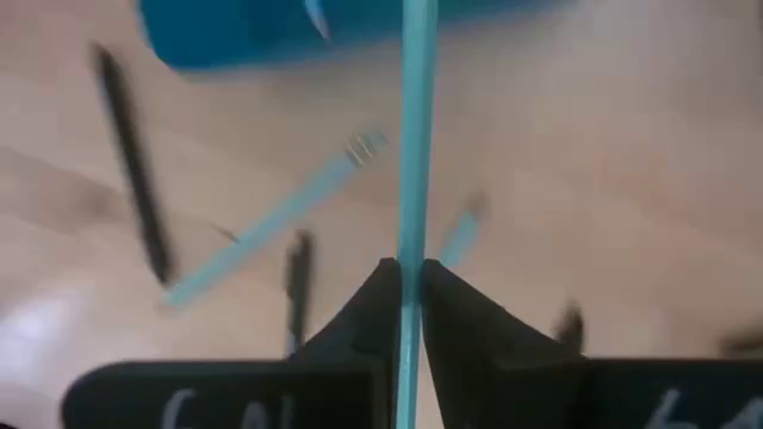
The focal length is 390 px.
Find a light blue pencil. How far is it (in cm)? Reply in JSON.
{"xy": [366, 143], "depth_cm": 21.4}
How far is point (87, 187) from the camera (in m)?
0.246
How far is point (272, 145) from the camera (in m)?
0.222
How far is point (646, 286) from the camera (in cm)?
21.3
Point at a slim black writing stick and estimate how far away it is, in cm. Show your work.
Pixel: (110, 72)
Edge pixels: (104, 49), (166, 281)
Size in pixels = sqrt((166 - 104)^2 + (281 - 49)^2) = 240 px
Physical size ≈ 14.4 cm
Depth = focal length * physical size / size in pixels = 390 * 14.4 / 240 = 23.4 cm
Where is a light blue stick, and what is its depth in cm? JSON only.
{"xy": [414, 173], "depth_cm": 9.8}
